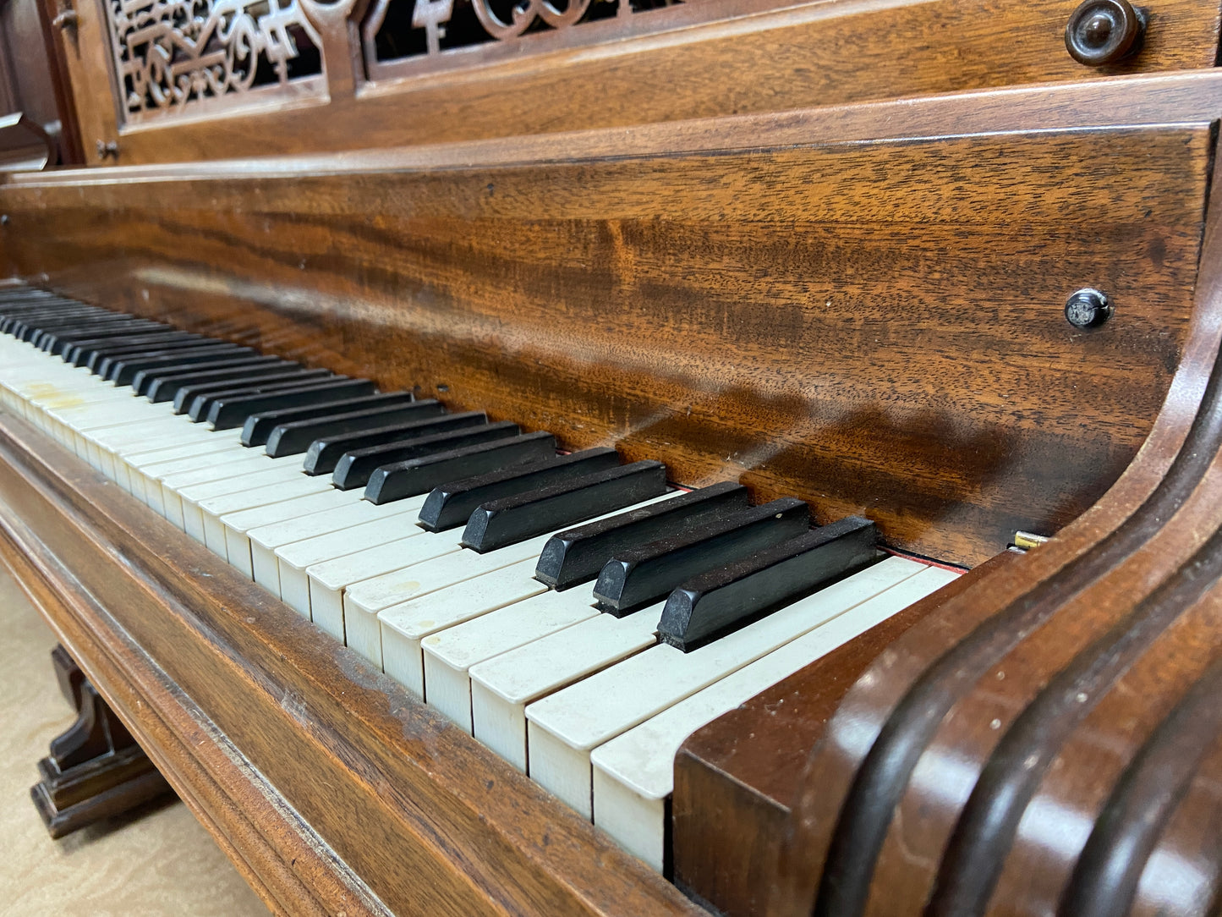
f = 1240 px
range to the black piano key @ [765, 582] ... 41 cm
depth at the white piano key @ [671, 683] ... 37 cm
